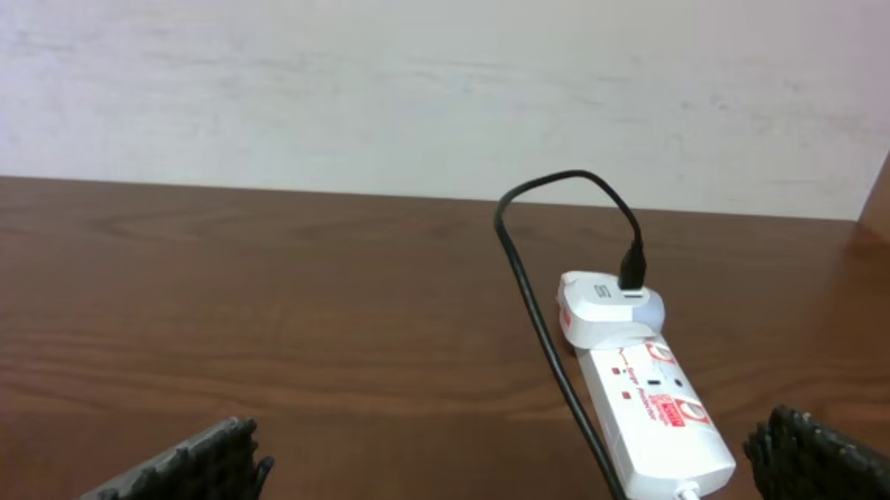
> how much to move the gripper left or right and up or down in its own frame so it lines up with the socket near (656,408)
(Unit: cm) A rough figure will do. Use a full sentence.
Move the gripper 10 cm to the right and 13 cm down.
